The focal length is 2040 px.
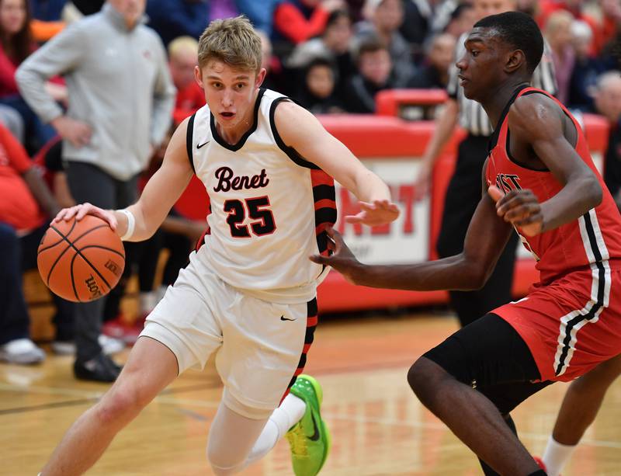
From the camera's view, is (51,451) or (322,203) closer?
(322,203)

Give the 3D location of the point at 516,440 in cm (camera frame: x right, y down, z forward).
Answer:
(71, 70, 700)

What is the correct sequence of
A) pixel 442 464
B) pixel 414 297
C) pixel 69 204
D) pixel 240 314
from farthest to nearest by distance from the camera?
pixel 414 297, pixel 69 204, pixel 442 464, pixel 240 314

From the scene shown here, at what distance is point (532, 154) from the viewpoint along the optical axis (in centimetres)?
716

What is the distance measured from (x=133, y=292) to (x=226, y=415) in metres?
9.35

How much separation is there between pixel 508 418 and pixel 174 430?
144 inches

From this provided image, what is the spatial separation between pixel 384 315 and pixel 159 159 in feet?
13.1

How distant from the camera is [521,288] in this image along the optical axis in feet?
65.7

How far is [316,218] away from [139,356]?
40.8 inches

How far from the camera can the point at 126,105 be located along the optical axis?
14.2m

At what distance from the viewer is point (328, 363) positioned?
15422 millimetres

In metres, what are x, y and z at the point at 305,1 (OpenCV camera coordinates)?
(-0.06, -2.87, 24.77)

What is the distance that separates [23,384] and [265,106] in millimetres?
6030

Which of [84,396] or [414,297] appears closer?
[84,396]

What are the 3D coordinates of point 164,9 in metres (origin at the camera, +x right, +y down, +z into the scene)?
(-1.50, -2.33, 20.88)

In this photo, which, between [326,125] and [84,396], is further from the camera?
[326,125]

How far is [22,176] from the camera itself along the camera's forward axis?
15.1 metres

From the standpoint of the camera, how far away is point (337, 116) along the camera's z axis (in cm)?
1845

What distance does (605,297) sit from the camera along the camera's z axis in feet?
23.7

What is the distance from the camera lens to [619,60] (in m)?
9.36

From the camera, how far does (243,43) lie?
7.69 metres

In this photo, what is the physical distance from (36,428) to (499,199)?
17.8 feet

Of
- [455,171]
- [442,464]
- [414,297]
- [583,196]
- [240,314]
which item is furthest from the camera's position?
[414,297]
